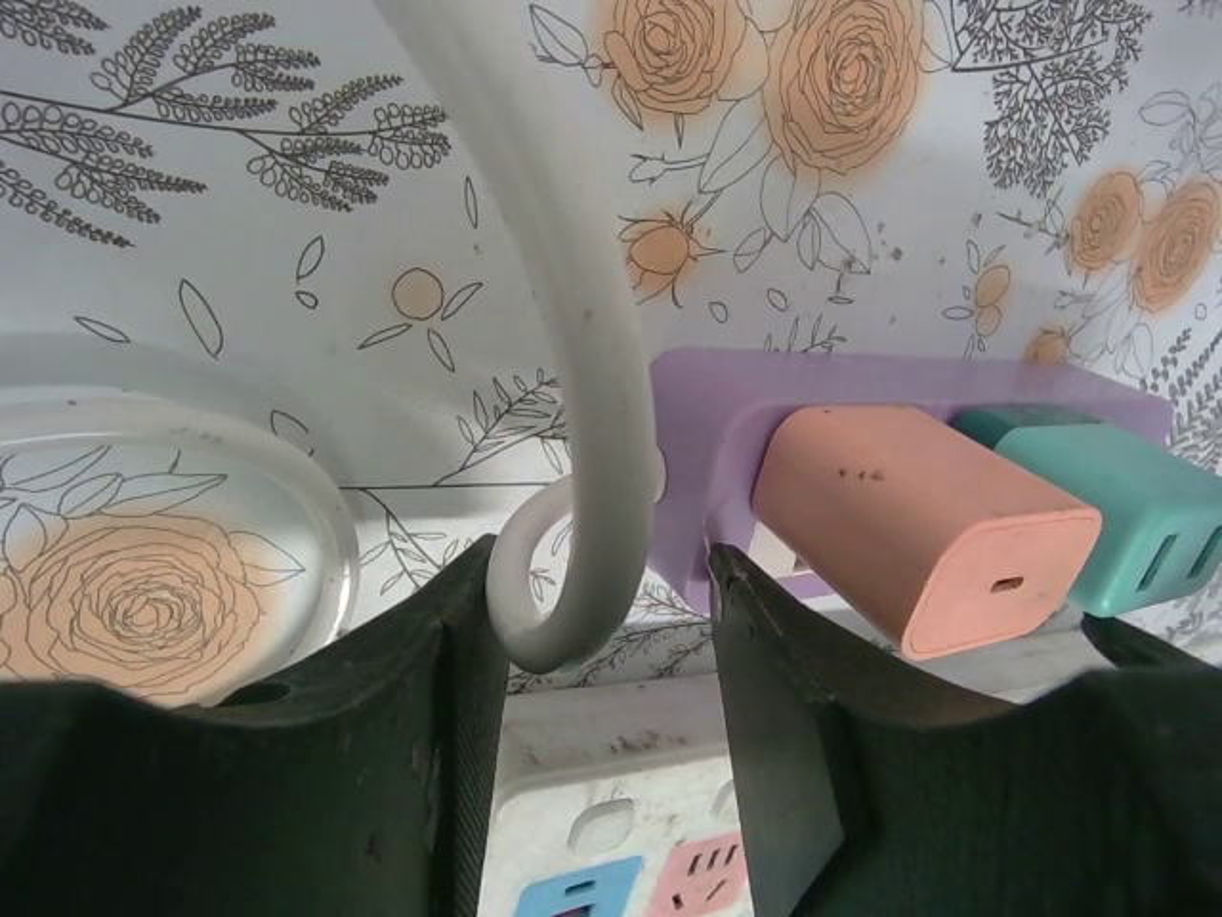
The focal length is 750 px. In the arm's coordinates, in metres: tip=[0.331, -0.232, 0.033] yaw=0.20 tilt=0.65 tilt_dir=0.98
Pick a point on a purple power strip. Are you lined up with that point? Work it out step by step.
Purple power strip: pixel (722, 402)
Going straight down, the gripper lands at: (574, 518)
Gap right in the picture ≈ 0.021 m
Gap up in the picture ≈ 0.030 m
Picture right, in the arm's axes = (cos(yaw), sin(yaw)) = (cos(0.20), sin(0.20)) = (0.980, 0.199)
Picture up, in the arm's axes = (-sin(yaw), cos(yaw)) = (-0.199, 0.980)
Move = gap right × picture right + gap up × picture up = 0.021 × (0.980, 0.199) + 0.030 × (-0.199, 0.980) = (0.015, 0.034) m
Target = tip + move = (0.331, -0.232) + (0.015, 0.034) = (0.346, -0.198) m
Distance to move = √(0.015² + 0.034²) = 0.037 m
Lined up (within 0.02 m)? 0.037 ≥ 0.02, so no
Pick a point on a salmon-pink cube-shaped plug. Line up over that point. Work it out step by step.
Salmon-pink cube-shaped plug: pixel (957, 549)
Going straight down, the gripper lands at: (574, 518)
Gap right in the picture ≈ 0.031 m
Gap up in the picture ≈ 0.020 m (measured in the arm's xy plane; from this camera angle, the point appears below the landing spot)
Picture right, in the arm's axes = (cos(yaw), sin(yaw)) = (cos(0.20), sin(0.20)) = (0.980, 0.199)
Picture up, in the arm's axes = (-sin(yaw), cos(yaw)) = (-0.199, 0.980)
Move = gap right × picture right + gap up × picture up = 0.031 × (0.980, 0.199) + 0.020 × (-0.199, 0.980) = (0.026, 0.026) m
Target = tip + move = (0.331, -0.232) + (0.026, 0.026) = (0.357, -0.206) m
Distance to move = √(0.026² + 0.026²) = 0.037 m
Lined up already (within 0.02 m)? 0.037 ≥ 0.02, so no
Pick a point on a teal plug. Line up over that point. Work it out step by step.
Teal plug: pixel (1156, 553)
Going straight down, the gripper lands at: (574, 518)
Gap right in the picture ≈ 0.088 m
Gap up in the picture ≈ 0.005 m (measured in the arm's xy plane; from this camera angle, the point appears below the landing spot)
Picture right, in the arm's axes = (cos(yaw), sin(yaw)) = (cos(0.20), sin(0.20)) = (0.980, 0.199)
Picture up, in the arm's axes = (-sin(yaw), cos(yaw)) = (-0.199, 0.980)
Move = gap right × picture right + gap up × picture up = 0.088 × (0.980, 0.199) + 0.005 × (-0.199, 0.980) = (0.085, 0.022) m
Target = tip + move = (0.331, -0.232) + (0.085, 0.022) = (0.416, -0.210) m
Distance to move = √(0.085² + 0.022²) = 0.088 m
Lined up already (within 0.02 m)? 0.088 ≥ 0.02, so no
